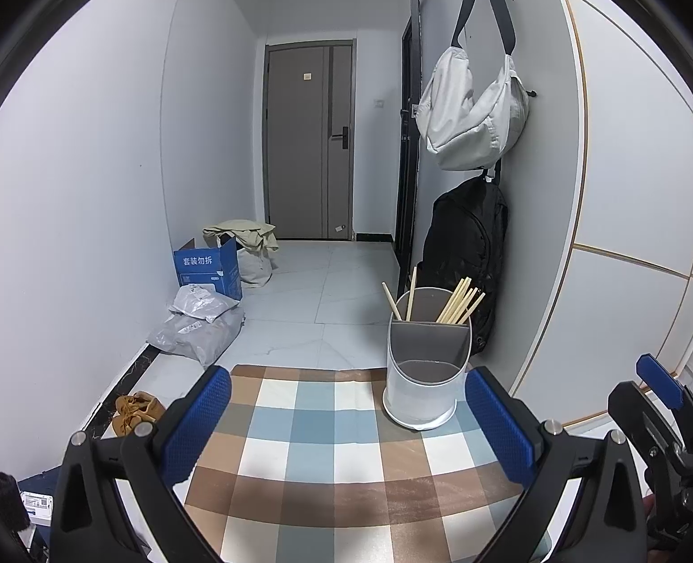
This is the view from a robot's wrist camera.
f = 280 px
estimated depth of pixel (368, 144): 2.28 meters
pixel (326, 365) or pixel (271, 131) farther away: pixel (271, 131)
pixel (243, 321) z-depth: 1.32 meters
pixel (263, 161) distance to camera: 2.33 meters
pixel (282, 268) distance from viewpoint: 1.98 meters
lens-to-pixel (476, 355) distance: 0.69 meters
